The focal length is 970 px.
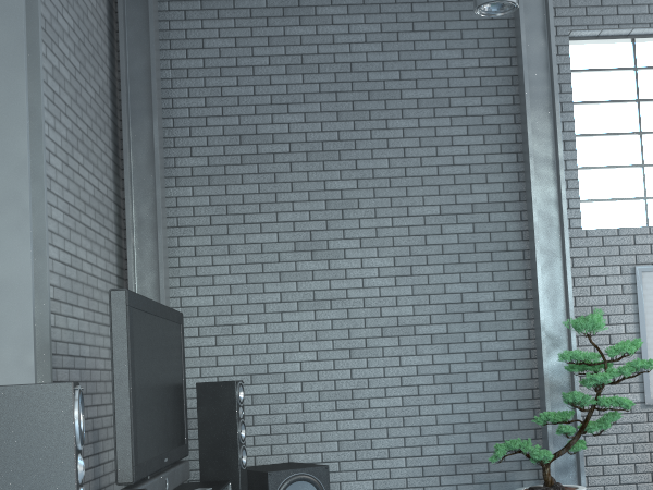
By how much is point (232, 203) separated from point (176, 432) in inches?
103

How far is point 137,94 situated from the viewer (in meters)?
6.91

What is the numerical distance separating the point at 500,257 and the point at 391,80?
4.99 feet

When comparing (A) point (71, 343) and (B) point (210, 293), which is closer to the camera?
(A) point (71, 343)

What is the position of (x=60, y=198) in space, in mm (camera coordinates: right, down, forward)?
(-1449, -247, 5417)

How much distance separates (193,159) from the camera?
7062mm

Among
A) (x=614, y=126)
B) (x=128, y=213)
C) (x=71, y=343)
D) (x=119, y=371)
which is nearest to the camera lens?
(x=119, y=371)

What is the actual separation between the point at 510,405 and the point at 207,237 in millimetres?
2483

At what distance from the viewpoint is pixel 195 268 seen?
6.96 meters

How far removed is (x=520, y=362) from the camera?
6835 mm

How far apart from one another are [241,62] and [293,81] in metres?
0.40

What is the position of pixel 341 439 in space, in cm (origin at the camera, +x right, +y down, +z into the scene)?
(10, 138, 677)

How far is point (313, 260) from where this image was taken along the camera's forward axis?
6.95 metres

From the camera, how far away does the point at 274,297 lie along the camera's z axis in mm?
6918

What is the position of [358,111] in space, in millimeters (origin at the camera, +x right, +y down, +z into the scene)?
(237, -966, 7103)

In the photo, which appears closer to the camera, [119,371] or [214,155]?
[119,371]

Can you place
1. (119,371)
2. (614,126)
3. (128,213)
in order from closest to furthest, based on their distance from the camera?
(119,371)
(128,213)
(614,126)

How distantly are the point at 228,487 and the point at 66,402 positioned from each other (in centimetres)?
335

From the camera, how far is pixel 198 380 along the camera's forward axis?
22.5 ft

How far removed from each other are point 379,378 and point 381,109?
1.95 meters

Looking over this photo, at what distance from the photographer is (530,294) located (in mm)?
6901

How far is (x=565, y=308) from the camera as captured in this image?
6673 mm

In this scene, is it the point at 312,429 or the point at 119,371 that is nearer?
the point at 119,371
